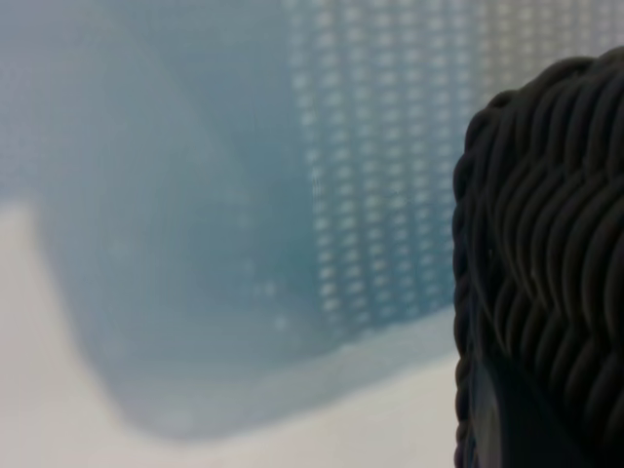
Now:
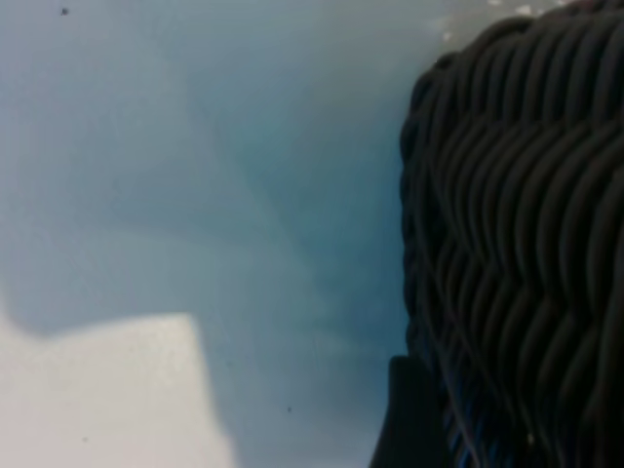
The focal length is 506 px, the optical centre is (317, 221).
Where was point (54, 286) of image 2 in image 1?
[191, 158]
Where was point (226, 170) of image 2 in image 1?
[291, 78]
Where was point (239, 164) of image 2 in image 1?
[298, 74]
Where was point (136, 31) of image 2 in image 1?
out of view
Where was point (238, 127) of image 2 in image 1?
[296, 48]
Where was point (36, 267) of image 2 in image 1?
[181, 145]
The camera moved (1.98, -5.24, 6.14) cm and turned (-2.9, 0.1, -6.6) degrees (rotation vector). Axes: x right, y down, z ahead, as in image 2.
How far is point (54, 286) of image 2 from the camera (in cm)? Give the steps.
Match in image 1: (191, 158)
Lens distortion: small
With the camera's turn undone = (191, 158) rotated by (2.9, -0.1, 6.6) degrees = (199, 118)
Disparity in y = 118 - 286 = -168 px
Pixels from centre = 118 - 221 = -103 px
Depth = (focal length * move down - pixels from centre * move ahead) / disparity = (506 * (-5.24) - (-103) * 6.14) / (-168) = (-2651.44 - (-632.42)) / (-168) = -2019.02 / (-168) = 12.0 cm
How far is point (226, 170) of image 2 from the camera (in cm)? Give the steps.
Match in image 1: (291, 78)
Lens distortion: small
With the camera's turn undone = (291, 78) rotated by (2.9, -0.1, 6.6) degrees = (308, 48)
Disparity in y = 48 - 170 = -122 px
Pixels from centre = 48 - 221 = -173 px
Depth = (focal length * move down - pixels from centre * move ahead) / disparity = (506 * (-5.24) - (-173) * 6.14) / (-122) = (-2651.44 - (-1062.22)) / (-122) = -1589.22 / (-122) = 13.0 cm
